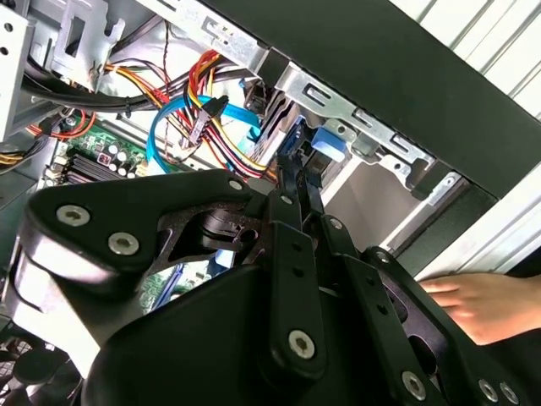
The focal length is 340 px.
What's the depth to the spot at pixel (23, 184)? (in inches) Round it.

13 inches

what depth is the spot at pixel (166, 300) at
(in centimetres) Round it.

42 centimetres

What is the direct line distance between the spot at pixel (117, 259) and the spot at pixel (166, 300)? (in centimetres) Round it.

39 centimetres

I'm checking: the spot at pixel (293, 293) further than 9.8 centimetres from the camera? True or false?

false

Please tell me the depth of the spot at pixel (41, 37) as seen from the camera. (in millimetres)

275 millimetres

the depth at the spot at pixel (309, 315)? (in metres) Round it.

0.07 metres

